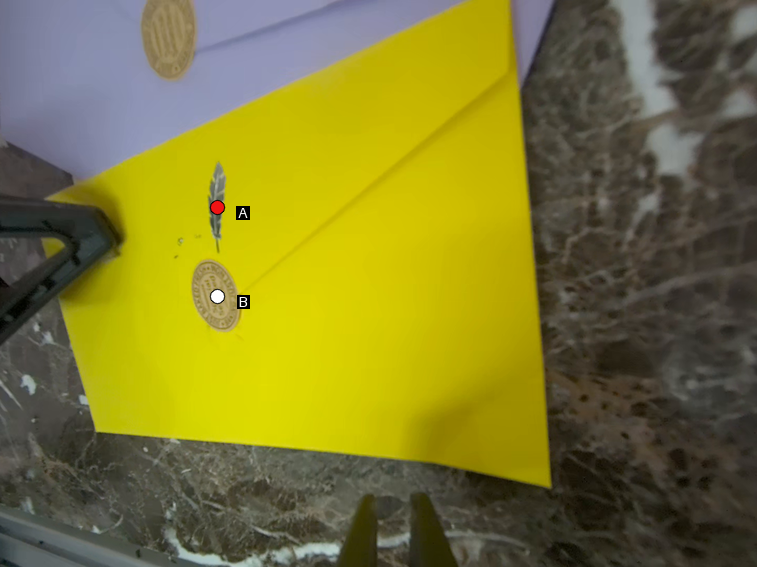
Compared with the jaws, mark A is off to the left.
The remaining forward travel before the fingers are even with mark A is 6.1 cm.
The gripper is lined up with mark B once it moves 6.5 cm to the left and 3.5 cm up.
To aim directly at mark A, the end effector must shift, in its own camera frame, up.
